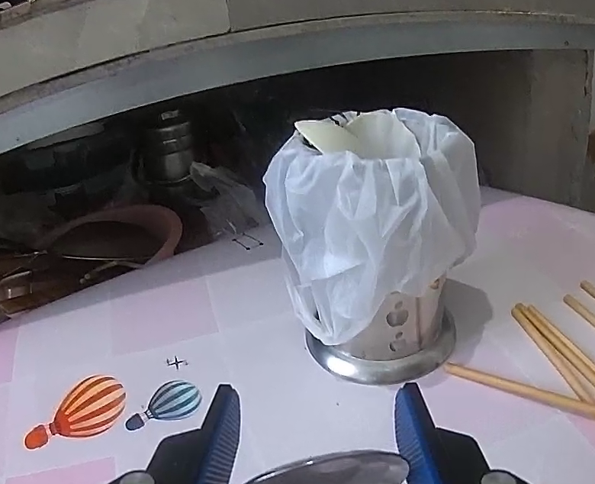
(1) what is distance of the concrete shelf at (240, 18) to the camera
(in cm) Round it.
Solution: Roughly 34 cm
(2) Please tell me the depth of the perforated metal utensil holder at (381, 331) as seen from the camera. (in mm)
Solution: Roughly 310 mm
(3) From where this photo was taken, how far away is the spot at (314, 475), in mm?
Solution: Roughly 103 mm
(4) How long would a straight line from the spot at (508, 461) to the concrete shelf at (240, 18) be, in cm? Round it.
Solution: Roughly 37 cm
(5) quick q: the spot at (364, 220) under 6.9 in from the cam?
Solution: No
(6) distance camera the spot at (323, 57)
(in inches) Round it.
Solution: Roughly 17 in
